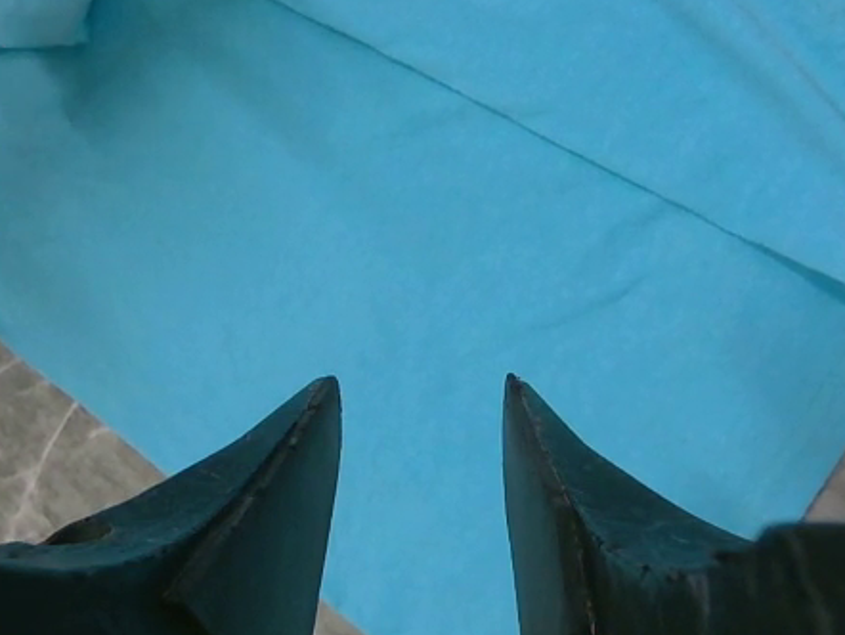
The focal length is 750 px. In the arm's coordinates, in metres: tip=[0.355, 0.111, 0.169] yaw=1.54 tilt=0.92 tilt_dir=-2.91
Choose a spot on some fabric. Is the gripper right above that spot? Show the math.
Fabric: at (402, 127)
Where the gripper would land: (560, 351)
Offset right in the picture ≈ -0.065 m
Offset up in the picture ≈ 0.092 m
Picture right, in the arm's axes = (cos(yaw), sin(yaw)) = (cos(1.54), sin(1.54)) = (0.031, 1.000)
Picture up, in the arm's axes = (-sin(yaw), cos(yaw)) = (-1.000, 0.031)
Move = offset right × picture right + offset up × picture up = -0.065 × (0.031, 1.000) + 0.092 × (-1.000, 0.031) = (-0.094, -0.062) m
Goal = tip + move = (0.355, 0.111) + (-0.094, -0.062) = (0.261, 0.049) m
Distance to move = √((-0.094)² + (-0.062)²) = 0.113 m
Lined up (within 0.02 m)? 0.113 ≥ 0.02, so no
